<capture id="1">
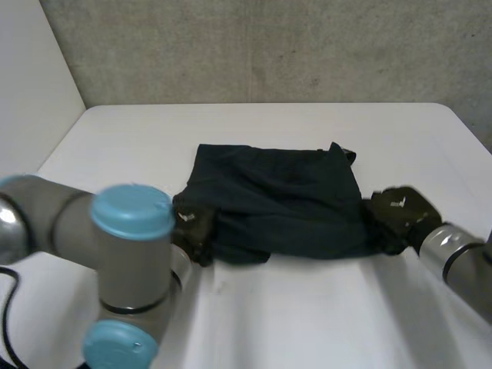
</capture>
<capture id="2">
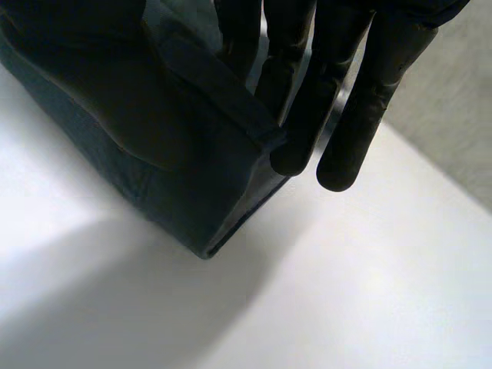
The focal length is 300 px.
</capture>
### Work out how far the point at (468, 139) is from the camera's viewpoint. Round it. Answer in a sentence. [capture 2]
The image puts the point at (468, 139) at a depth of 56 centimetres.

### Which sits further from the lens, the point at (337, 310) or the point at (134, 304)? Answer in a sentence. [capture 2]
Of the point at (134, 304) and the point at (337, 310), the one with the larger depth is the point at (337, 310).

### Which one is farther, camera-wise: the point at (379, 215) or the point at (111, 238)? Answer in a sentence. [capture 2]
Seen from the camera, of the point at (379, 215) and the point at (111, 238) the further one is the point at (379, 215).

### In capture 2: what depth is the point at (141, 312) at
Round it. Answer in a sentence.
From where the picture was taken, the point at (141, 312) is about 15 centimetres away.

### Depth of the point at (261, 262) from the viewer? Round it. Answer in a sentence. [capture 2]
The estimated depth of the point at (261, 262) from the camera is 20 centimetres.

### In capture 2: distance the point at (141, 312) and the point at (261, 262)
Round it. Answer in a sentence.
As the crow flies, the point at (141, 312) to the point at (261, 262) is 8 centimetres.

